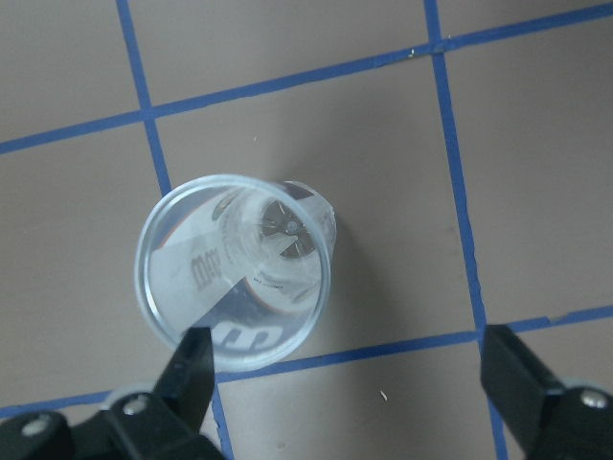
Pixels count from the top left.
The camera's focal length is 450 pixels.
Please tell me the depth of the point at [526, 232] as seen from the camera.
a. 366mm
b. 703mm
a. 366mm
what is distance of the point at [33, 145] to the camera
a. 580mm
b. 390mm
b. 390mm
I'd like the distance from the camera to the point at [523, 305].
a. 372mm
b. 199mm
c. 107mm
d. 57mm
a. 372mm
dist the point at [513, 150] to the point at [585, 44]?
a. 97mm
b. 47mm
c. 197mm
a. 97mm
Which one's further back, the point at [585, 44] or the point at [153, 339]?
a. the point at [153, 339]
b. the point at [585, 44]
a. the point at [153, 339]
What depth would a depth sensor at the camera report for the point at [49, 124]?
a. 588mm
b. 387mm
b. 387mm
